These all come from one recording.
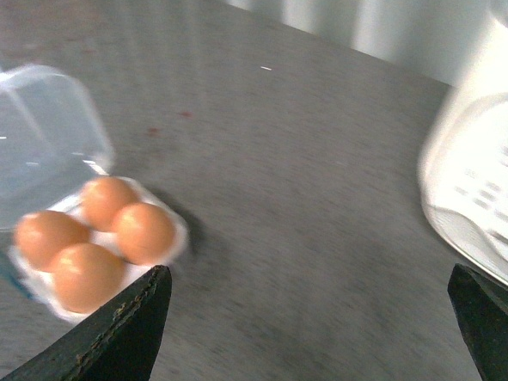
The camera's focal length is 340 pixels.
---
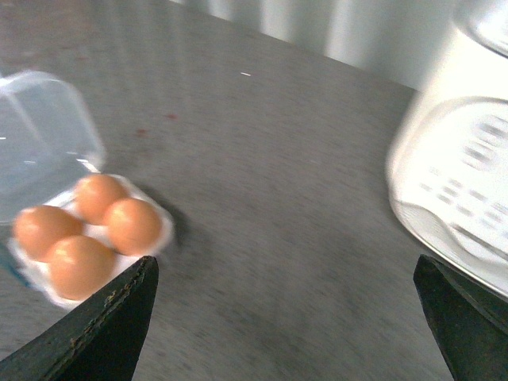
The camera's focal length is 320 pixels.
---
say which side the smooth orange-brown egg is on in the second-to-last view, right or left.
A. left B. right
A. left
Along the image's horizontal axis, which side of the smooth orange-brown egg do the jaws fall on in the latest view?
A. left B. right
B. right
